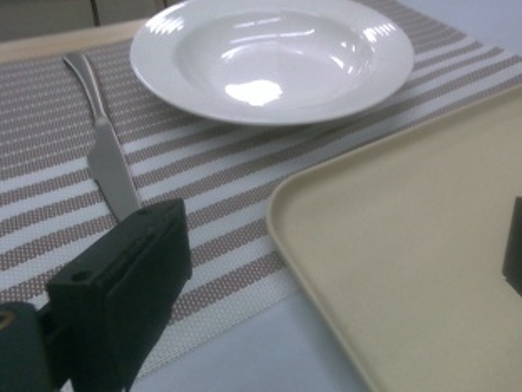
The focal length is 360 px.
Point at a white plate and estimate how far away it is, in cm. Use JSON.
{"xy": [285, 57], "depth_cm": 31.5}
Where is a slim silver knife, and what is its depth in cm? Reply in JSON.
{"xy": [107, 165], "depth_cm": 22.4}
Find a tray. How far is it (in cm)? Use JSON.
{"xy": [388, 220], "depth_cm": 20.8}
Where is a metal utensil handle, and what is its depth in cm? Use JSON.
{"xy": [76, 59], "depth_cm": 30.2}
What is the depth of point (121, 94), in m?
0.280
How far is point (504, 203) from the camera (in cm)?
22.2
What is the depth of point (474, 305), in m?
0.177
